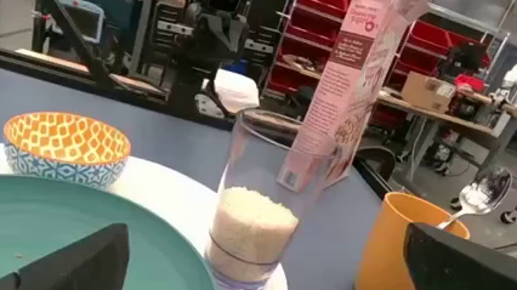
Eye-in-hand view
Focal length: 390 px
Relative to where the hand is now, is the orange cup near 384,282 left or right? right
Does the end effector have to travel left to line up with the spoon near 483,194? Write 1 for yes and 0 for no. 0
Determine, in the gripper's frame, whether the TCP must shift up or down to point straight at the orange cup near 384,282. down
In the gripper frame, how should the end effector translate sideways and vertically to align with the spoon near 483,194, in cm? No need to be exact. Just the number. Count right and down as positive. 23, 9
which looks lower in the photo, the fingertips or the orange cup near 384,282 the orange cup near 384,282
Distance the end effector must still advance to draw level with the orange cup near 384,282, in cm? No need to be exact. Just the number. 21
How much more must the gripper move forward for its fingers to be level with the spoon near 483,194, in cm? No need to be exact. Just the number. 24
